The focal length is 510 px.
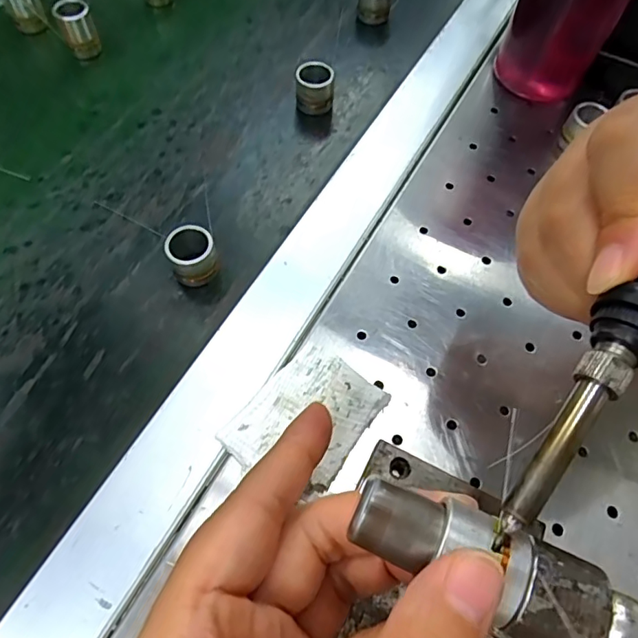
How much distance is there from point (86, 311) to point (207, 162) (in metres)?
0.119

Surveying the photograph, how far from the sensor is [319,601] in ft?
0.522

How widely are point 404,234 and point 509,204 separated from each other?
6.9 cm

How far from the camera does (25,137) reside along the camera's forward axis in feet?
1.065

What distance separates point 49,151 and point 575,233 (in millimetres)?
308

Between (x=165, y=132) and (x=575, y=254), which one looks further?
(x=165, y=132)

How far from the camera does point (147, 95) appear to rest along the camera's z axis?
342 millimetres

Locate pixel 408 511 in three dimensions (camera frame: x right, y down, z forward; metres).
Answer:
(0.024, 0.052, 0.136)

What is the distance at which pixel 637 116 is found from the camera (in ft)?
0.452

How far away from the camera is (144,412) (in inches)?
9.52

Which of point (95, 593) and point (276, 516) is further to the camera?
point (95, 593)

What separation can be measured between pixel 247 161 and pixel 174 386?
0.152 m

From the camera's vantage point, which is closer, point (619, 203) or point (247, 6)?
point (619, 203)

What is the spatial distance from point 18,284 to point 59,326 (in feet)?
0.120

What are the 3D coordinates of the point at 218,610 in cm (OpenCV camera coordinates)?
(-2.5, 7.1, 12.4)

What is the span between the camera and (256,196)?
306 mm

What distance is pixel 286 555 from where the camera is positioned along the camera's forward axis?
5.92 inches

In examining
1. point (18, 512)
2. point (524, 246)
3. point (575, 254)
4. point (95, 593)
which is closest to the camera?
point (575, 254)

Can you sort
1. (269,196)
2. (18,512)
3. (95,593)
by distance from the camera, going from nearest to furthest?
(95,593)
(18,512)
(269,196)

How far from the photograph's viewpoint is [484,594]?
0.116 meters

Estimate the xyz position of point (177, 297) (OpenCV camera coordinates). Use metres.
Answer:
(-0.077, -0.012, 0.274)

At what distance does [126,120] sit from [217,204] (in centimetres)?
9.3

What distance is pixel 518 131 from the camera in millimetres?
331
